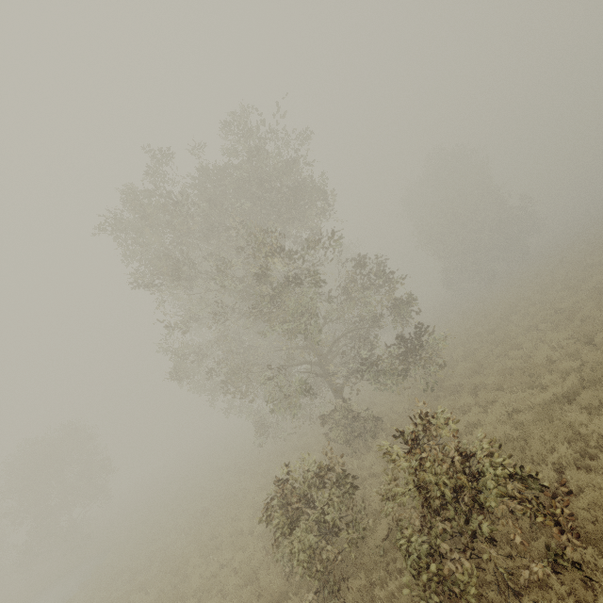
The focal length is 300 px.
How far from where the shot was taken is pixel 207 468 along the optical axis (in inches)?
1184

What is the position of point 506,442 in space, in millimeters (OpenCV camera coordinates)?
(5501, 3781, 8094)

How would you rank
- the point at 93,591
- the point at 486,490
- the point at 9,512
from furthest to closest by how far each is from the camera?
1. the point at 9,512
2. the point at 93,591
3. the point at 486,490

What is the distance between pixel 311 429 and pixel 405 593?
664 inches

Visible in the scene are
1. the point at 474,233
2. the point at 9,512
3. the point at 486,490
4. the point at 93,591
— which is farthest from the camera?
the point at 474,233

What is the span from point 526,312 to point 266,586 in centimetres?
1930

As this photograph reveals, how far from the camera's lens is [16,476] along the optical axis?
1093 inches

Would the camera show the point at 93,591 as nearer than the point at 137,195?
No

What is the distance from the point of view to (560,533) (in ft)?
16.5

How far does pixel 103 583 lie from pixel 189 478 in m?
13.7

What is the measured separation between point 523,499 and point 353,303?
10.5 meters

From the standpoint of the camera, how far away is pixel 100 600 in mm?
14562

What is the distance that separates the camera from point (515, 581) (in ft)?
16.3

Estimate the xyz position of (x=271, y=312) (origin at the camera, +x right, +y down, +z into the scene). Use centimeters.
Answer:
(-126, 46, 1279)

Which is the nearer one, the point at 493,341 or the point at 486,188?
the point at 493,341

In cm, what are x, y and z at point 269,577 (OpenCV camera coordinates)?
(-91, 795, 870)

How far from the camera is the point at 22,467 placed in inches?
1081

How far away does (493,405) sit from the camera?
10844mm

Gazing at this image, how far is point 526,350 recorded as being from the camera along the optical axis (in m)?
13.4

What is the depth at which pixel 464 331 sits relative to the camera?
22922 millimetres
